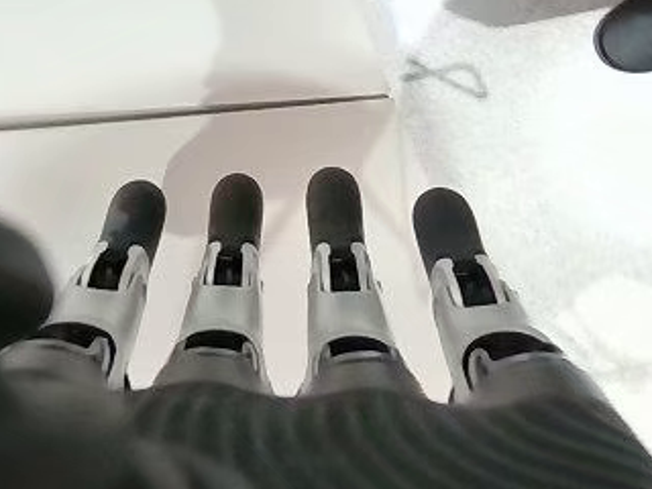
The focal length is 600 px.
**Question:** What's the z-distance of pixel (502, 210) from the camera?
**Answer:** ~536 millimetres.

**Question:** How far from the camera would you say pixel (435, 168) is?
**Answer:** ~543 millimetres.

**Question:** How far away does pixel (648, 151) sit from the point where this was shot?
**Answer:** ~505 millimetres.

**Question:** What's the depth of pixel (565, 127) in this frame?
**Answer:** ~514 millimetres.

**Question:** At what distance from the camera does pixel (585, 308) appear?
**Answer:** ~532 millimetres.

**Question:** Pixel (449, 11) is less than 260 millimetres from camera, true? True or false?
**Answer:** False.

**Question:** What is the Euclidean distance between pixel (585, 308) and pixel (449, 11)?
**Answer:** ~272 millimetres.

